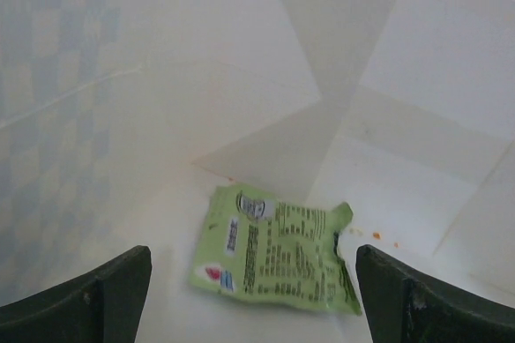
the pale green packet sideways correction: Right by 0.008 metres
